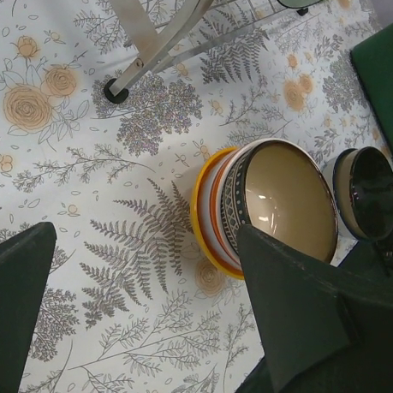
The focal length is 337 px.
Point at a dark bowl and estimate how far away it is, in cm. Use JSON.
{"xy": [369, 192], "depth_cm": 41.1}
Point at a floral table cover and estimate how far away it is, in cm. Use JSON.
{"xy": [9, 153], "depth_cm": 26.8}
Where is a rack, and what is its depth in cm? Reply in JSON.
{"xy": [115, 91], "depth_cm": 30.9}
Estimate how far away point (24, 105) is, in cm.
28.0
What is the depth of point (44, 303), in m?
0.262
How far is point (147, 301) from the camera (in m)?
0.306
